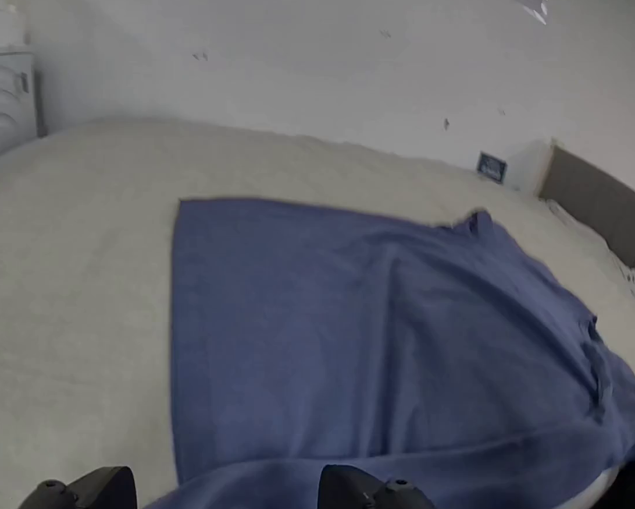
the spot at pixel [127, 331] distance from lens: 0.200 metres
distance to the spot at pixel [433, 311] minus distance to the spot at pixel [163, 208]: -0.064 metres
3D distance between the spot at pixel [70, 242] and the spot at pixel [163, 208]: 0.128 metres
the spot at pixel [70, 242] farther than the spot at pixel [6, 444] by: 0.175 metres
